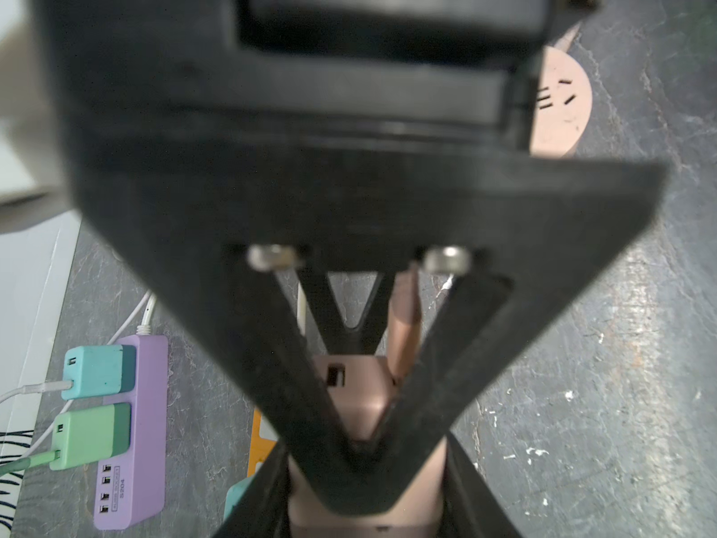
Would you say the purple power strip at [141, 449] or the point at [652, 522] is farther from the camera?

The purple power strip at [141, 449]

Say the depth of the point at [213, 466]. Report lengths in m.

0.278 m

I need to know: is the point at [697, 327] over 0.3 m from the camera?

Nope

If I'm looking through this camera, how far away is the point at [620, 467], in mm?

172 mm

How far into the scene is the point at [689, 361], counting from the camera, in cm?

17.0 cm

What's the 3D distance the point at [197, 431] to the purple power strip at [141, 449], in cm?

4.9 cm

